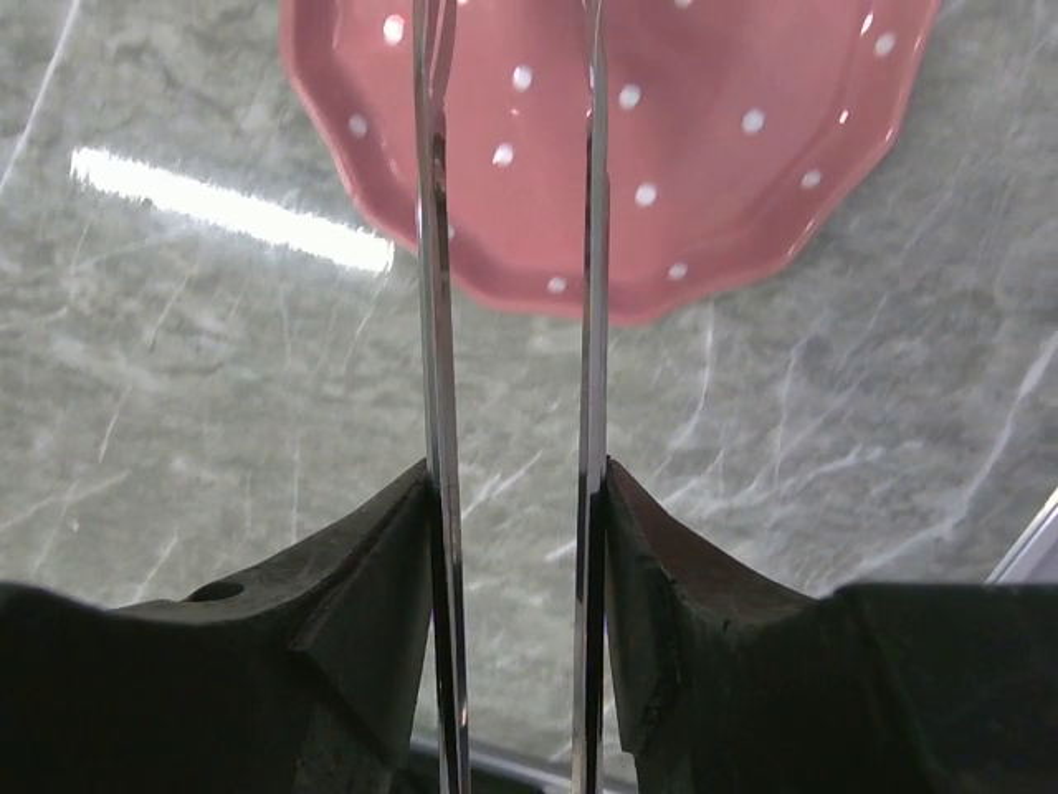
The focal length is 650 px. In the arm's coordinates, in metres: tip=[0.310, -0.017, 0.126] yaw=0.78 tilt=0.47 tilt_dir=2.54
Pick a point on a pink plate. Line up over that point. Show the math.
Pink plate: at (754, 108)
Spot straight below the gripper: (559, 320)
Error right in the picture ≈ 0.064 m
Error up in the picture ≈ 0.077 m
Picture right, in the arm's axes = (cos(yaw), sin(yaw)) = (cos(0.78), sin(0.78)) = (0.711, 0.703)
Picture up, in the arm's axes = (-sin(yaw), cos(yaw)) = (-0.703, 0.711)
Move = error right × picture right + error up × picture up = 0.064 × (0.711, 0.703) + 0.077 × (-0.703, 0.711) = (-0.009, 0.100) m
Goal = tip + move = (0.310, -0.017) + (-0.009, 0.100) = (0.301, 0.083) m
Length of the move = √((-0.009)² + 0.100²) = 0.100 m
Already lined up (within 0.02 m)? 0.100 ≥ 0.02, so no
